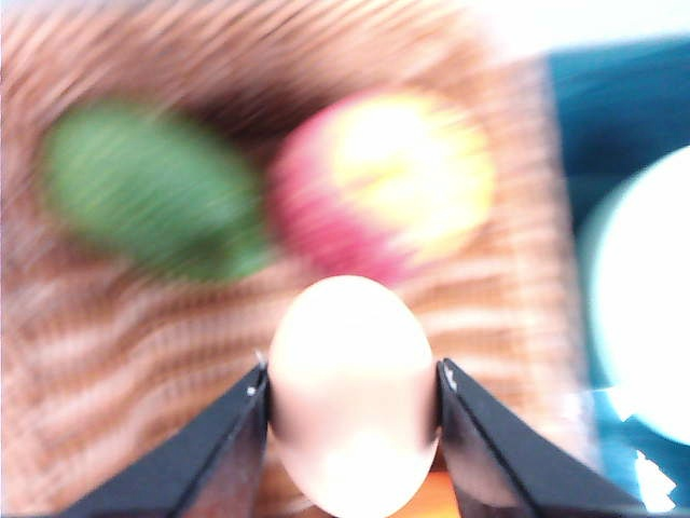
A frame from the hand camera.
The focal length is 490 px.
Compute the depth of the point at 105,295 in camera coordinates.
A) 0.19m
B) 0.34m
A)
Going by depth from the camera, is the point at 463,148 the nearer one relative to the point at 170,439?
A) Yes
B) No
B)
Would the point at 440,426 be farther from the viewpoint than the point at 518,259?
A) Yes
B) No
B)
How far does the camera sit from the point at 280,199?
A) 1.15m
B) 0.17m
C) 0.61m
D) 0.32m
B)
